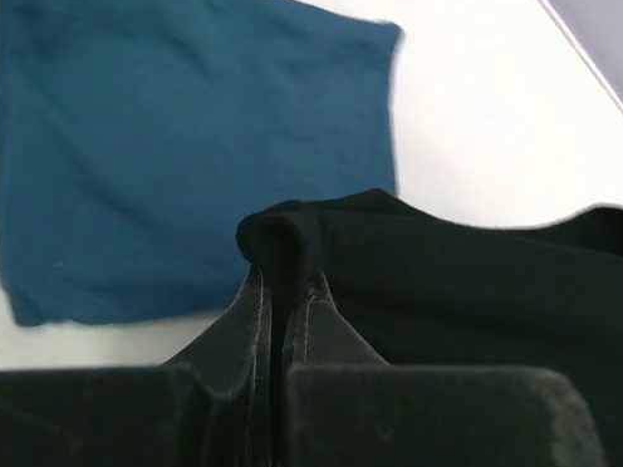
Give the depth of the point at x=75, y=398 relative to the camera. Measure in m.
0.033 m.
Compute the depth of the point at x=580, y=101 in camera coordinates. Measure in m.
0.549 m.
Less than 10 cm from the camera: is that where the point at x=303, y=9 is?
No.
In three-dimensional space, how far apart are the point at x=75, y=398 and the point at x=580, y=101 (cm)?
63.0 cm.
